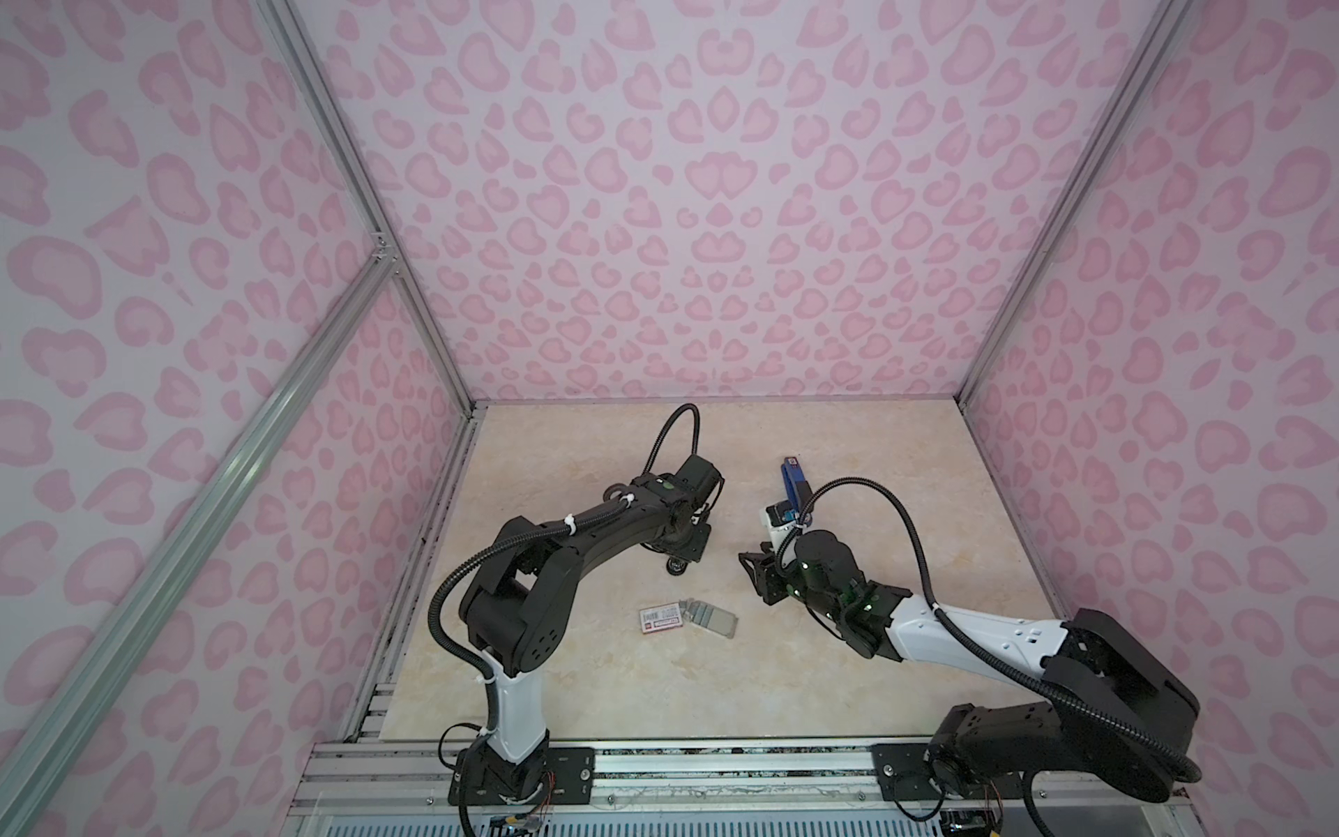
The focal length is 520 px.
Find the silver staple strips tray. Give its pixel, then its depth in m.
(708, 616), 0.900 m
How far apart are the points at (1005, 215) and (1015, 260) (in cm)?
10.7
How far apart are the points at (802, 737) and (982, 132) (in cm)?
99.5
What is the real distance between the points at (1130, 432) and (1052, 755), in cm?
56.4
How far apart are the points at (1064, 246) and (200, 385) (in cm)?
131.8
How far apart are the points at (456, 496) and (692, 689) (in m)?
0.610
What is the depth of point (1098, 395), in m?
0.885
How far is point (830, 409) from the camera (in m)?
1.226
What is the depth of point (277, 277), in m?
0.712
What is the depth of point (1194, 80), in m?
0.705
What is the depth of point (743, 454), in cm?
113.4
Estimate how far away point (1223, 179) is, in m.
0.674
